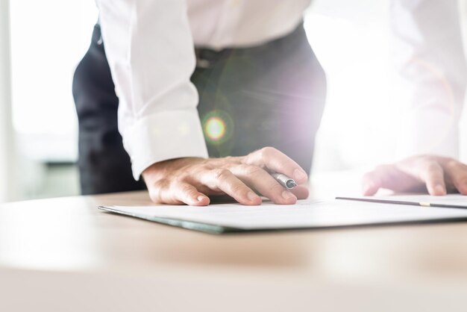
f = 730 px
**Question:** How far apart are the dark trousers at [225, 99] and the shirt cuff at [164, 139] in real space, point to point (cm)? Digits only.
**Answer:** 32.1

**Question:** Which is closer to where the photo was taken from, the dark trousers or the shirt cuff at [164, 139]?
**Answer:** shirt cuff

